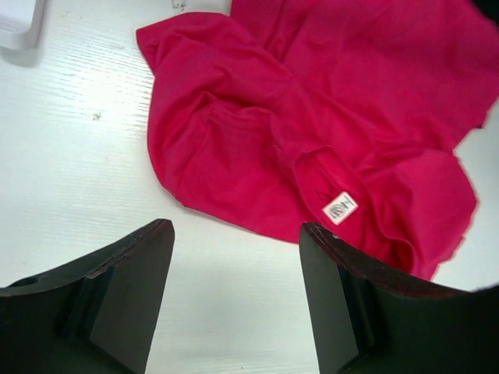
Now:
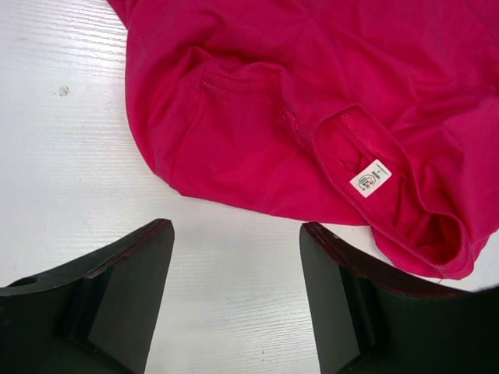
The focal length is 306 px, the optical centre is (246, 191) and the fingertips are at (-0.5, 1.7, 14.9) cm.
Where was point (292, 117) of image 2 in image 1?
[278, 149]
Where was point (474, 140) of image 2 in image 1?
[420, 180]
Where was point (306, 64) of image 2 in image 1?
[290, 113]
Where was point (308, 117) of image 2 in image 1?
[291, 150]
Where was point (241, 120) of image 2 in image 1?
[237, 150]
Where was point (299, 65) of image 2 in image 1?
[285, 113]
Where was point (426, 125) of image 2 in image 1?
[383, 167]
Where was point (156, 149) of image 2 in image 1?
[167, 167]
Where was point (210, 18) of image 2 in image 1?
[219, 72]
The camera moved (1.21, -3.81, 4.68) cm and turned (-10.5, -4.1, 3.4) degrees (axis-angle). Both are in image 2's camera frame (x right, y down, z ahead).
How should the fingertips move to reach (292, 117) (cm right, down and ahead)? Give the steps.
In image 1: (278, 149)
Lens distortion: small
Corrected for the turn = (278, 149) rotated by (10.5, 4.1, -3.4) degrees = (298, 86)
Shift in y = 86 − 117 = -31 px
Pixels from centre = 86 − 191 = -105 px
Depth = (focal length × move down − pixels from centre × move ahead) / shift = (306 × (-3.81) − (-105) × 4.68) / (-31) = (-1165.86 − (-491.4)) / (-31) = -674.46 / (-31) = 21.8 cm
Right of the camera = (x − centre x) × depth / focal length = (292 − 246) × 21.8 / 306 = 3.3 cm
Down from the camera = (y − centre y) × depth / focal length = (117 − 191) × 21.8 / 306 = -5.3 cm
Offset = (right, down, depth) − fingertips = (3.3, -5.3, 21.8) − (-0.5, 1.7, 14.9) = (3.8, -7.0, 6.9) cm
Would closing now pinch that exact spot? no
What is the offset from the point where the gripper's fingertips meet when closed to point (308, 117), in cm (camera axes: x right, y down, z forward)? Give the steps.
In image 1: (291, 150)
Lens distortion: small
Corrected for the turn = (291, 150) rotated by (10.5, 4.1, -3.4) degrees = (312, 86)
Shift in y = 86 − 117 = -31 px
Pixels from centre = 86 − 191 = -105 px
Depth = (focal length × move down − pixels from centre × move ahead) / shift = (306 × (-3.81) − (-105) × 4.68) / (-31) = (-1165.86 − (-491.4)) / (-31) = -674.46 / (-31) = 21.8 cm
Right of the camera = (x − centre x) × depth / focal length = (308 − 246) × 21.8 / 306 = 4.4 cm
Down from the camera = (y − centre y) × depth / focal length = (117 − 191) × 21.8 / 306 = -5.3 cm
Offset = (right, down, depth) − fingertips = (4.4, -5.3, 21.8) − (-0.5, 1.7, 14.9) = (4.9, -7.0, 6.9) cm
Would closing now pinch that exact spot? no
